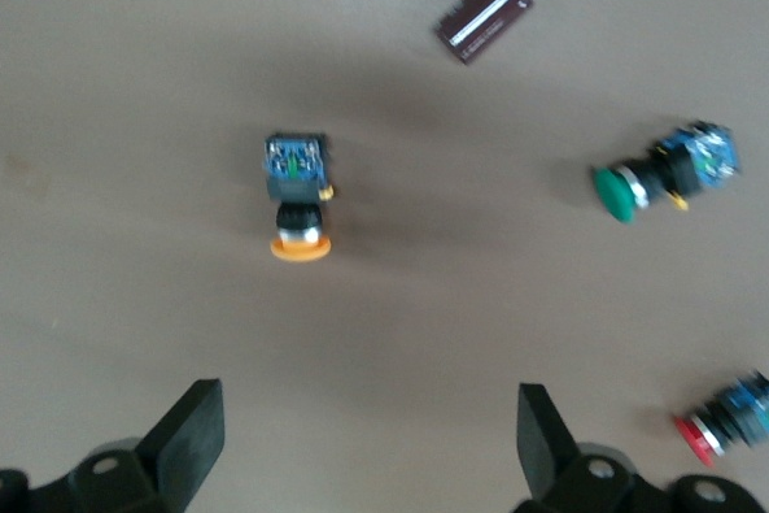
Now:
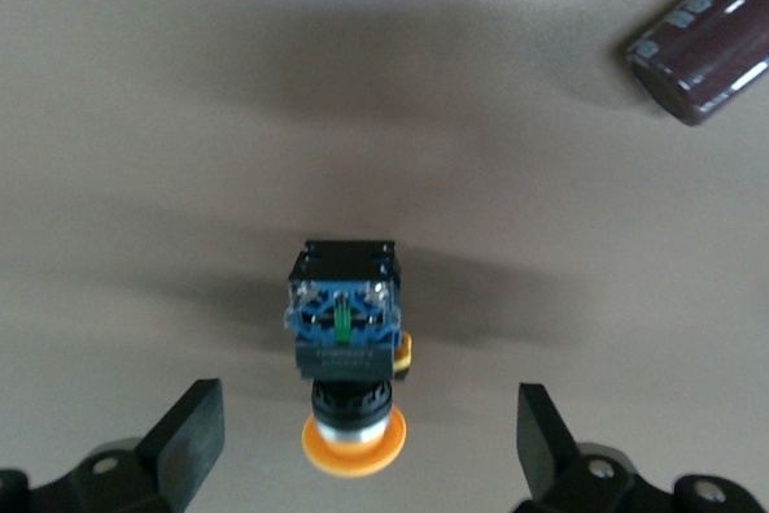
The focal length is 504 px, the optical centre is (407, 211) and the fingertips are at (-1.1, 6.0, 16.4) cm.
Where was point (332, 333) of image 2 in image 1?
[287, 173]
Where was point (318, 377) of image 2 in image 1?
[280, 201]
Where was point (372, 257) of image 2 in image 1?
[310, 136]
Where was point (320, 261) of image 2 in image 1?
[282, 136]
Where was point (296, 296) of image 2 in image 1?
[268, 151]
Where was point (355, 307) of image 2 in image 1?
[299, 158]
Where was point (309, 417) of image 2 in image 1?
[275, 236]
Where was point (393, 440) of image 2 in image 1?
[322, 246]
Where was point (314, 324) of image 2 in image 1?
[278, 168]
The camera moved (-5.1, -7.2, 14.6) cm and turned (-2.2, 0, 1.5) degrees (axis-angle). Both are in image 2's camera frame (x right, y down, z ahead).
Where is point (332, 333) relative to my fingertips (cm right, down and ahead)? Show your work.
Match in image 1: (287, 173)
Lens distortion: small
Without the rotation = (287, 173) rotated by (2.2, 0, -1.5) degrees = (285, 157)
Shift in y = 157 - 333 = -176 px
Pixels from centre = 157 - 211 = -54 px
Depth = (focal length * move down - pixels from centre * move ahead) / shift = (504 * (-7.2) - (-54) * 14.6) / (-176) = (-3628.8 - (-788.4)) / (-176) = -2840.4 / (-176) = 16.1 cm
Right of the camera = (x - centre x) * depth / focal length = (332 - 407) * 16.1 / 504 = -2.4 cm
Down from the camera = (y - centre y) * depth / focal length = (333 - 211) * 16.1 / 504 = 3.9 cm
Offset = (right, down, depth) - fingertips = (-2.4, 3.9, 16.1) - (-1.1, 6.0, 16.4) = (-1.3, -2.1, -0.3) cm
Would closing now pinch that exact spot? no
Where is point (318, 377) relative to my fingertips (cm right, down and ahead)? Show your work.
Match in image 1: (280, 201)
Lens distortion: small
Without the rotation = (280, 201) rotated by (2.2, 0, -1.5) degrees = (279, 185)
Shift in y = 185 - 377 = -192 px
Pixels from centre = 185 - 211 = -26 px
Depth = (focal length * move down - pixels from centre * move ahead) / shift = (504 * (-7.2) - (-26) * 14.6) / (-192) = (-3628.8 - (-379.6)) / (-192) = -3249.2 / (-192) = 16.9 cm
Right of the camera = (x - centre x) * depth / focal length = (318 - 407) * 16.9 / 504 = -3.0 cm
Down from the camera = (y - centre y) * depth / focal length = (377 - 211) * 16.9 / 504 = 5.6 cm
Offset = (right, down, depth) - fingertips = (-3.0, 5.6, 16.9) - (-1.1, 6.0, 16.4) = (-1.9, -0.4, 0.5) cm
Would closing now pinch that exact spot? maybe
